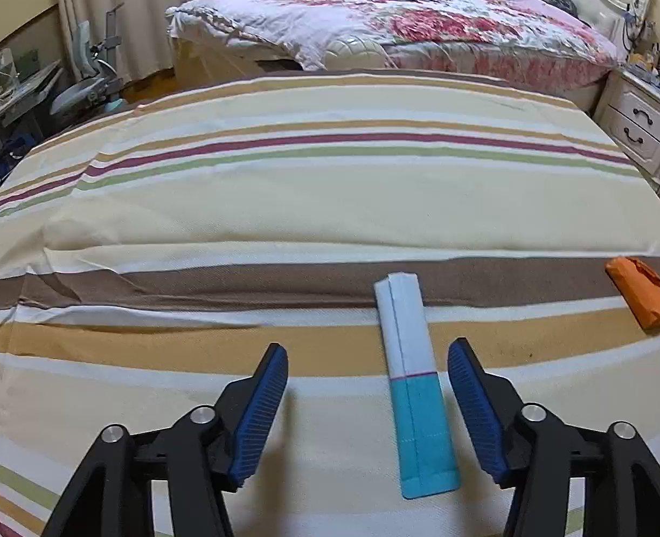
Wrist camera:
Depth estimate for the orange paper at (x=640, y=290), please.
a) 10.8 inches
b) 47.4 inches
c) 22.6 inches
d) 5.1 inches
d
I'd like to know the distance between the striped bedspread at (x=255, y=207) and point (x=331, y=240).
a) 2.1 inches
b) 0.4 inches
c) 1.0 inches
a
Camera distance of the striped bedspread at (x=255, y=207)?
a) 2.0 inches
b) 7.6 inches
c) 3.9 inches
b
